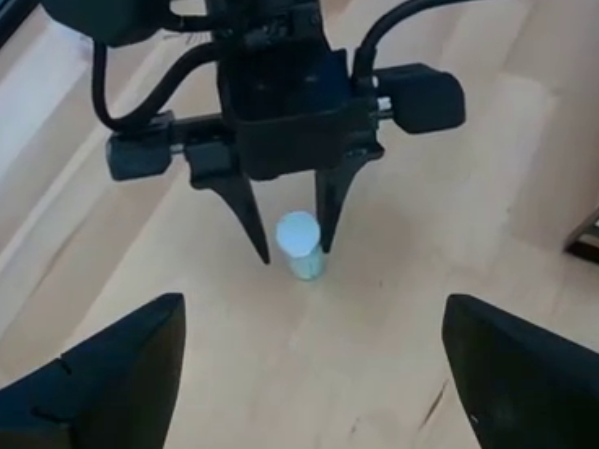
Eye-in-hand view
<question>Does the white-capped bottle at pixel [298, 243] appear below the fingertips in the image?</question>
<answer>No.</answer>
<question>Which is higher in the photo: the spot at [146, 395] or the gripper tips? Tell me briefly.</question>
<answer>In the photo, the gripper tips appear higher than the spot at [146, 395].</answer>
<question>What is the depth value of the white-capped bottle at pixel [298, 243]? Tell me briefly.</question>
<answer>I'd say 31.5 cm.</answer>
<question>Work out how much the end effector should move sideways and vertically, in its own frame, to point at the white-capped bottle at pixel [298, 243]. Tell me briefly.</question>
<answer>Move 0.9 cm to the right and 5.7 cm down.</answer>
